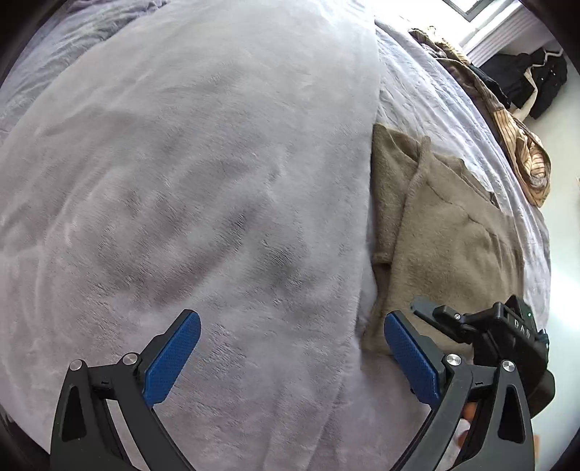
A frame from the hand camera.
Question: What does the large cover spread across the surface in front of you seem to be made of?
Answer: It seems to be made of a soft, fuzzy fabric, like fleece or plush.

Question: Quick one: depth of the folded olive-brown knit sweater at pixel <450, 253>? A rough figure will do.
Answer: 21 centimetres

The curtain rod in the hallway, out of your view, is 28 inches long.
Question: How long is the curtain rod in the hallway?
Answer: 28 inches

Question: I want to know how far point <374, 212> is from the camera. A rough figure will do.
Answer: 20 centimetres

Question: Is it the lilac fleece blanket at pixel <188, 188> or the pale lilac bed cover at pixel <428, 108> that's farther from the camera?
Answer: the pale lilac bed cover

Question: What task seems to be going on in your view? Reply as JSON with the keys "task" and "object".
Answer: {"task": "handling or folding clothing", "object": "olive-brown garment"}

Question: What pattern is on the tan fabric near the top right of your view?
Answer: It has a pattern of dark stripes or checks.

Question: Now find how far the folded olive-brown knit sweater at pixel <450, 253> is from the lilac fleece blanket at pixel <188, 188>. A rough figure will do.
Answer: 27 centimetres

